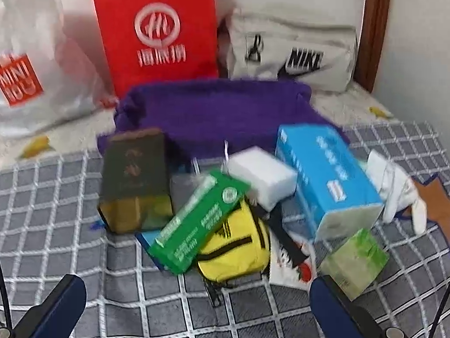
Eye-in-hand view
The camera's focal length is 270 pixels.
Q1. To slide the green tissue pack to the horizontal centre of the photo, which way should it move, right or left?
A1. Left.

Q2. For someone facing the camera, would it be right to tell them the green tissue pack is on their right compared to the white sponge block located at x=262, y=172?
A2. No.

